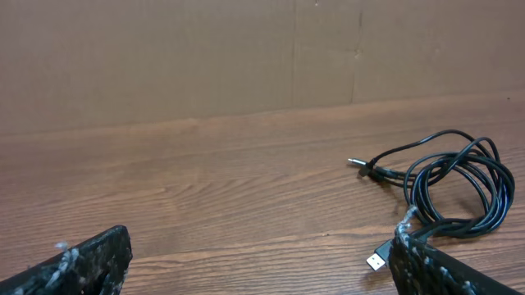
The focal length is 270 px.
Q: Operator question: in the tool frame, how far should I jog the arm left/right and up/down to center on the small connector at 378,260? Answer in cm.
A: The sideways and vertical offset from the gripper's axis to the small connector at 378,260 is 10.5 centimetres to the right and 12.6 centimetres down.
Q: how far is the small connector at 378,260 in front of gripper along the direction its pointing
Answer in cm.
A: Something like 10.1 centimetres.
